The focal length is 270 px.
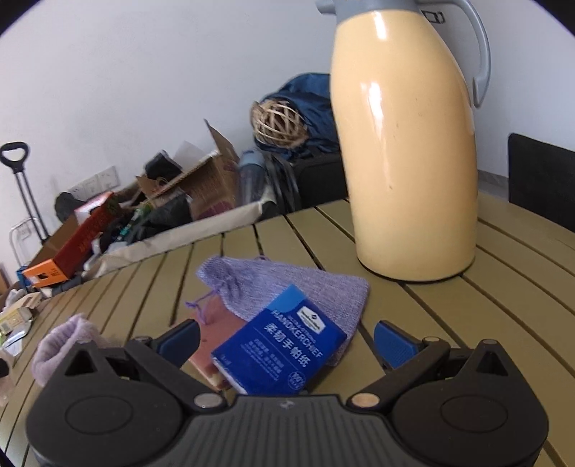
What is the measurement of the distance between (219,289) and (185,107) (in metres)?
0.94

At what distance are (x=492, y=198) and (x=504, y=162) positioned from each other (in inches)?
76.85

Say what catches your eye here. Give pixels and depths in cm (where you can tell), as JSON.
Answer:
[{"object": "blue handkerchief packet", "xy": [283, 345], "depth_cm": 16.0}, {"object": "reddish-brown block", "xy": [210, 345]}, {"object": "tall cream thermos jug", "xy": [410, 151], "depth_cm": 18.3}, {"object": "knitted purple pouch", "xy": [287, 274], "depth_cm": 23.7}]

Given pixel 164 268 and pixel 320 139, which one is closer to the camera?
pixel 164 268

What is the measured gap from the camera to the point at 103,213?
2.170 ft

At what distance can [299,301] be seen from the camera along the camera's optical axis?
0.18m

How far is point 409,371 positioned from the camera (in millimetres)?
68

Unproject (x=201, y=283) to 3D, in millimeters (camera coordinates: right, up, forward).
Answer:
(-116, -34, 343)

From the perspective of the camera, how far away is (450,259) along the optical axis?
0.715 ft

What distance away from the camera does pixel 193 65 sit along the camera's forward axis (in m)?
0.79

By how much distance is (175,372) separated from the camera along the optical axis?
0.219 feet

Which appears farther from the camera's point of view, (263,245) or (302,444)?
(263,245)

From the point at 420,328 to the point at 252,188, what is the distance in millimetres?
513

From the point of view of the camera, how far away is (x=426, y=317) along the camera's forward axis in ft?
0.64

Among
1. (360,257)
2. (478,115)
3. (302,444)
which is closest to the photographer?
(302,444)

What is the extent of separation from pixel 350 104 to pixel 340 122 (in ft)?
0.08

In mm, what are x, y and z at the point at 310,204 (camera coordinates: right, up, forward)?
(52, 131, 639)

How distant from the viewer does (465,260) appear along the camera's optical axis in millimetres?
224
